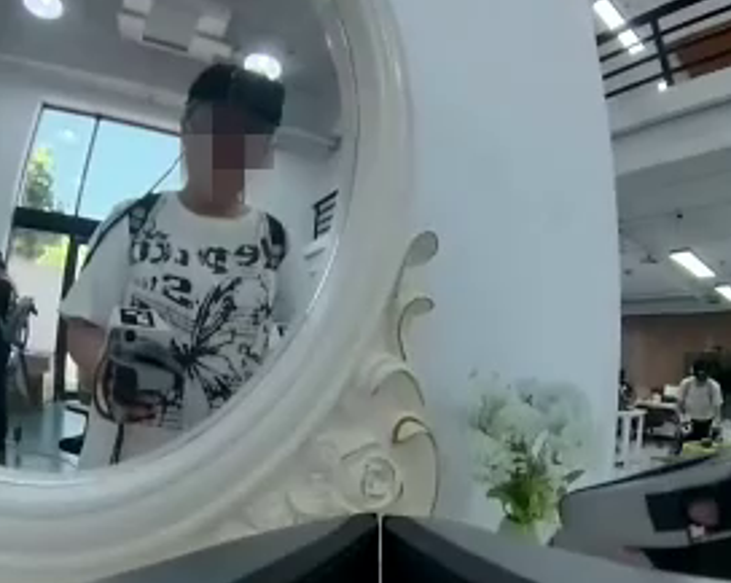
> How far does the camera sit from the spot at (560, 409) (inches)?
13.1 in.
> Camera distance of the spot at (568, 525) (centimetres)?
Estimated at 18.6 cm.
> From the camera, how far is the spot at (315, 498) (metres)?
Roughly 0.297 m.
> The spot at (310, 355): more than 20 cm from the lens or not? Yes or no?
yes
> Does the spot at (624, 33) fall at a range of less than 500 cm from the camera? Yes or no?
yes
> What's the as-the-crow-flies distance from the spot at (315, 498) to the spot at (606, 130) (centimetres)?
roughly 97.9 cm
